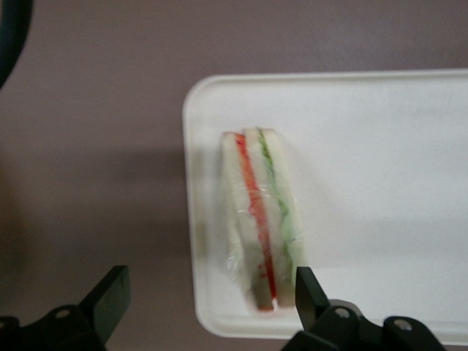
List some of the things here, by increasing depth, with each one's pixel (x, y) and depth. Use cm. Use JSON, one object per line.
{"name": "wrapped sandwich", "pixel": [264, 230], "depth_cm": 16.7}
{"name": "white tray", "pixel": [378, 161], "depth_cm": 26.0}

